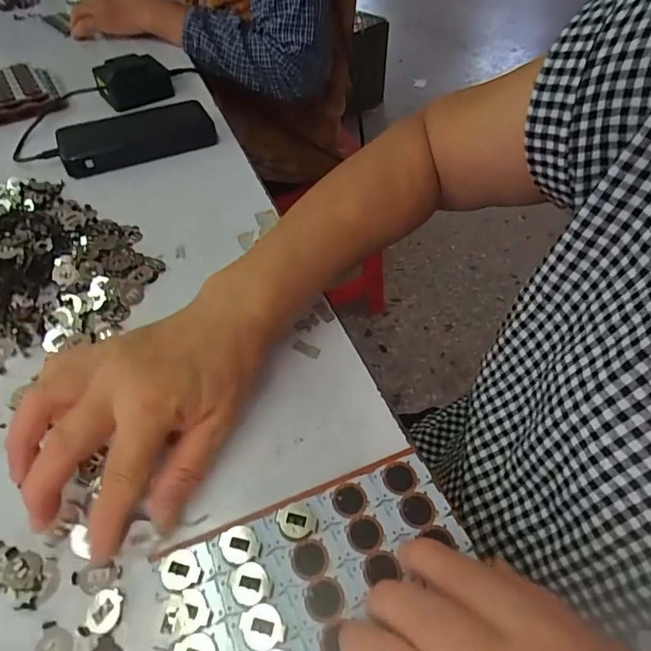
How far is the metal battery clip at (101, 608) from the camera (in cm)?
21.9
